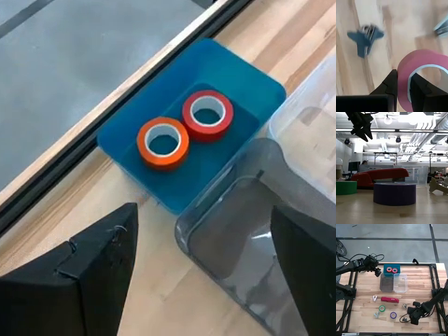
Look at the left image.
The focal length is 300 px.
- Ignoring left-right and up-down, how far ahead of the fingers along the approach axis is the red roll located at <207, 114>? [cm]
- around 29 cm
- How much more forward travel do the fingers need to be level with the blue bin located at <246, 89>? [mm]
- around 288 mm
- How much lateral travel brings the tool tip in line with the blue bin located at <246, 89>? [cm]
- right 7 cm
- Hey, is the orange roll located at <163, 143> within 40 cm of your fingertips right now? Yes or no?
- yes
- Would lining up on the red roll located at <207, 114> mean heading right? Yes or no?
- yes
